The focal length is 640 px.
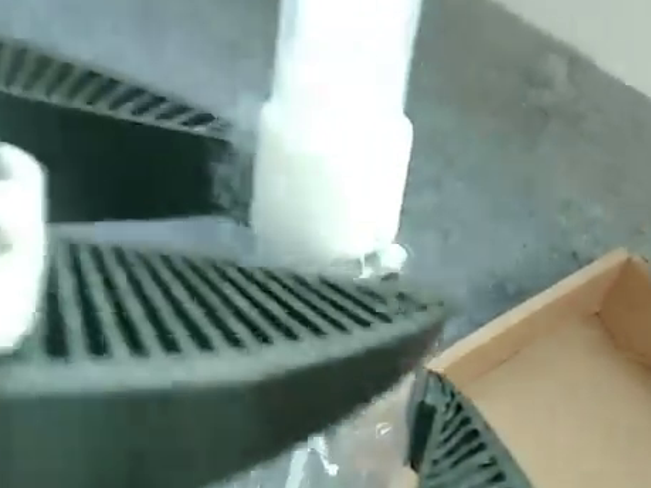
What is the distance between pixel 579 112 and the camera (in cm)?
40.1

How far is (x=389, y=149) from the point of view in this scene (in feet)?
0.267

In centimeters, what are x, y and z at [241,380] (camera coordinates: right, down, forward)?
(-0.8, 1.3, 6.2)

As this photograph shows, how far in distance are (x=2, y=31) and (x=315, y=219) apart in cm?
37.0

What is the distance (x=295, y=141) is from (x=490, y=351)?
0.645 feet

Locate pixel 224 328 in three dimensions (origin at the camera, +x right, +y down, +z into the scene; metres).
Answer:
(-0.011, 0.009, 0.070)

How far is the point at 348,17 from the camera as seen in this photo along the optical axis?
7.5 centimetres

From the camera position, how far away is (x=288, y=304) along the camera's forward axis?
0.253ft

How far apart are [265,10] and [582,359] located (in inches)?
11.54

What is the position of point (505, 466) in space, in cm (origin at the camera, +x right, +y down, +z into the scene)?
(2.7, 3.3, 9.5)

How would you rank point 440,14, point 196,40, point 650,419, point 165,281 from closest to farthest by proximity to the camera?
point 165,281 < point 650,419 < point 196,40 < point 440,14

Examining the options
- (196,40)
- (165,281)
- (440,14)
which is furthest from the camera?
(440,14)

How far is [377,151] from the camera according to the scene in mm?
81

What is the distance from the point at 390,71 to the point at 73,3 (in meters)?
0.390

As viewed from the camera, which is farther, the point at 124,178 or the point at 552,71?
the point at 552,71

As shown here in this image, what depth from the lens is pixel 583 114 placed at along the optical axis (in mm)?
401

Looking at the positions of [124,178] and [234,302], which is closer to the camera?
[234,302]

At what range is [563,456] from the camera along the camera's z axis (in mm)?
257

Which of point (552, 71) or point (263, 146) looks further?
point (552, 71)

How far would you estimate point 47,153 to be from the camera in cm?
9.5

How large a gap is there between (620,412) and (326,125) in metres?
0.246

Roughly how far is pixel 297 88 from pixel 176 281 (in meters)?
0.028

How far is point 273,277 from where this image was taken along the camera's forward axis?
0.082 m
